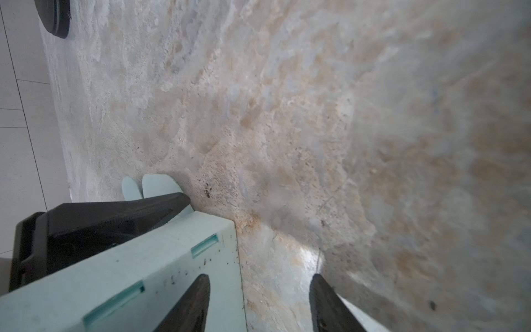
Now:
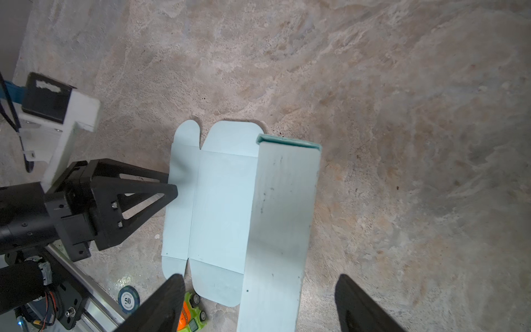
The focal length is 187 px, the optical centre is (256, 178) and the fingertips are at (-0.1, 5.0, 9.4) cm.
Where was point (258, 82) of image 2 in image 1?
[170, 113]
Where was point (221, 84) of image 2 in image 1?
[144, 126]
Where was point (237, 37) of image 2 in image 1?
[140, 57]
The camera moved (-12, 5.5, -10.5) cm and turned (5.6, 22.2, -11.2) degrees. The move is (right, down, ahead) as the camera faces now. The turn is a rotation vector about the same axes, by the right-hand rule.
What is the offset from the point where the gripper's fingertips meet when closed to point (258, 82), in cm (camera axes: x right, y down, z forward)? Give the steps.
Same point in image 1: (170, 113)
Lens distortion: small
Without the rotation = (170, 113) rotated by (-5.6, -22.2, 11.2) degrees = (82, 90)
Parallax in x = 82 − 258 = -176 px
Pixels from centre = 82 − 256 = -174 px
Depth = (focal length × move right − pixels from centre × move ahead) / parallax = (187 × (-12) − (-174) × (-10.5)) / (-176) = (-2244 − 1827) / (-176) = -4071 / (-176) = 23.1 cm
Right of the camera ≈ 0.2 cm
Down from the camera ≈ -11.1 cm
Offset = (right, down, depth) − fingertips = (0.2, -11.1, 23.1) − (-0.1, 5.0, 9.4) = (0.3, -16.1, 13.7) cm
Between the fingers? no
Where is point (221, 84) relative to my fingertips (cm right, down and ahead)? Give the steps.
Same point in image 1: (144, 126)
Lens distortion: small
Without the rotation = (144, 126) rotated by (-5.6, -22.2, 11.2) degrees = (33, 92)
Parallax in x = 33 − 221 = -188 px
Pixels from centre = 33 − 256 = -223 px
Depth = (focal length × move right − pixels from centre × move ahead) / parallax = (187 × (-12) − (-223) × (-10.5)) / (-188) = (-2244 − 2341.5) / (-188) = -4585.5 / (-188) = 24.4 cm
Right of the camera ≈ -4.5 cm
Down from the camera ≈ -11.5 cm
Offset = (right, down, depth) − fingertips = (-4.5, -11.5, 24.4) − (-0.1, 5.0, 9.4) = (-4.4, -16.5, 15.0) cm
Between the fingers? no
